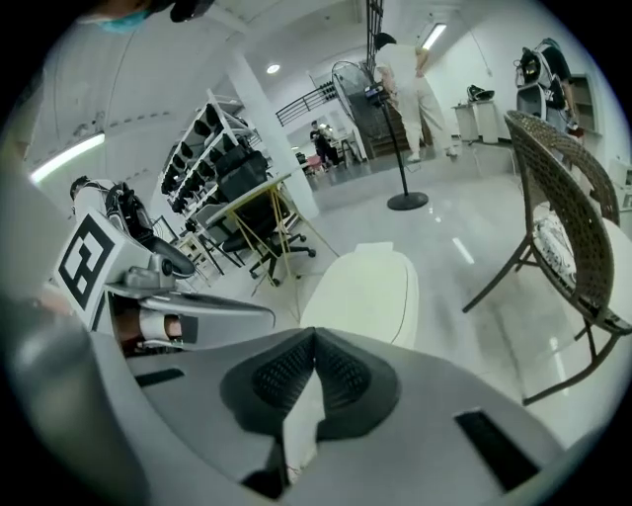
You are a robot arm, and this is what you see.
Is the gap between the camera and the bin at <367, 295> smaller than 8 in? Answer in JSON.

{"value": false}

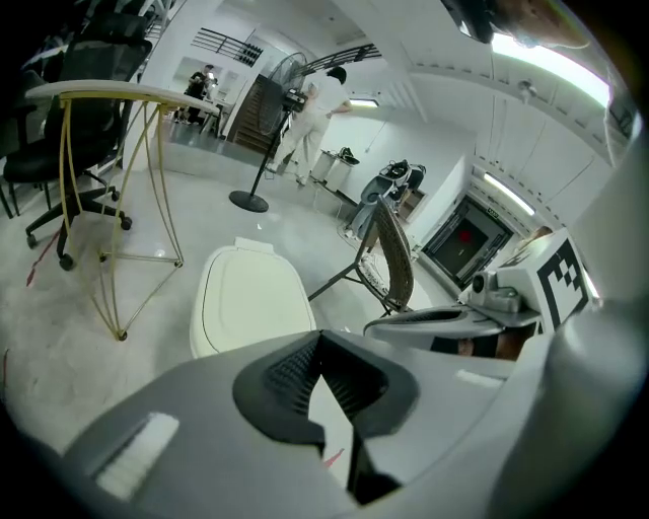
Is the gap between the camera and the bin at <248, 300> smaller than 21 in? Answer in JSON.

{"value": true}

